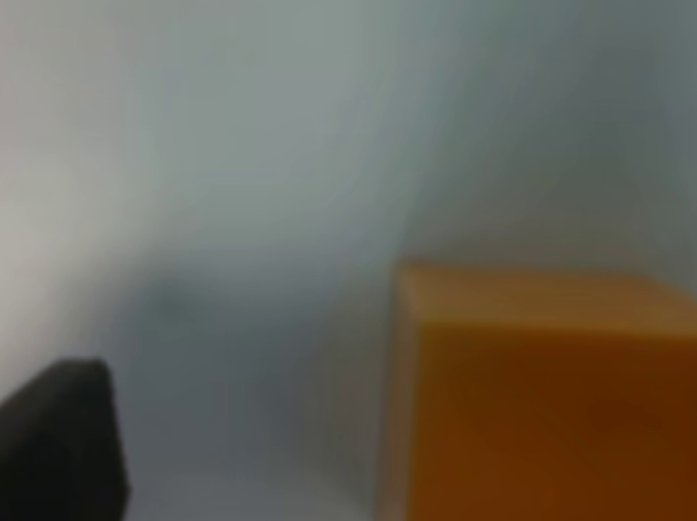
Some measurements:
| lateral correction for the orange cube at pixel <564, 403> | right |
